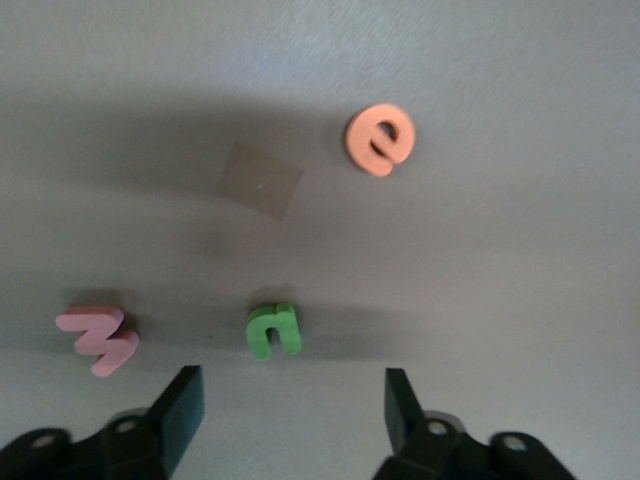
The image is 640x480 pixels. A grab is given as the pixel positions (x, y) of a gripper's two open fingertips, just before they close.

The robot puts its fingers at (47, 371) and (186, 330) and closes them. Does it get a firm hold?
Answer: Yes

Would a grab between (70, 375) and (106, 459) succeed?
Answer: No

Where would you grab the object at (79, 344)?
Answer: [[42, 259], [149, 398]]

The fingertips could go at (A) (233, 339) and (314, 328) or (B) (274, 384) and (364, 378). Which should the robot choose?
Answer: A

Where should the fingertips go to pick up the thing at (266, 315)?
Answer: [[224, 334], [321, 322]]

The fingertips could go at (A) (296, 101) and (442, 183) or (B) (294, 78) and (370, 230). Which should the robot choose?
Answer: A

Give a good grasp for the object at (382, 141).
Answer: [[350, 191], [407, 79]]

